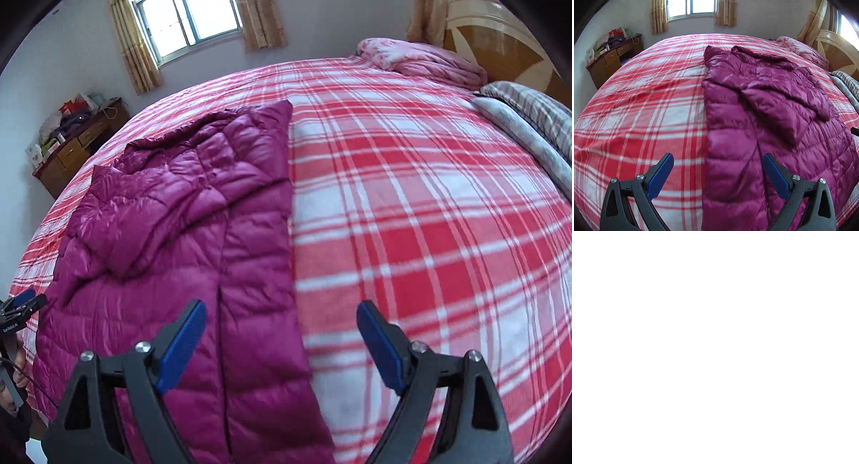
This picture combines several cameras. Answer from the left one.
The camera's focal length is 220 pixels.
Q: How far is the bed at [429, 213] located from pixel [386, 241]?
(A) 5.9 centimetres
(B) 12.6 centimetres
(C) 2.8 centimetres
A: (A)
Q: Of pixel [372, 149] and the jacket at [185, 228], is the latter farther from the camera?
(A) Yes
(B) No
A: (B)
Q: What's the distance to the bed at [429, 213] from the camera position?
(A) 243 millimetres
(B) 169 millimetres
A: (B)
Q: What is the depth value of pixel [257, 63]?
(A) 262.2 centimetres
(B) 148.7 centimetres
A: (B)
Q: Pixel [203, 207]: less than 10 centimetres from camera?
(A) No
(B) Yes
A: (A)
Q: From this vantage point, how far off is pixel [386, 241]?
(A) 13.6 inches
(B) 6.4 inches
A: (B)
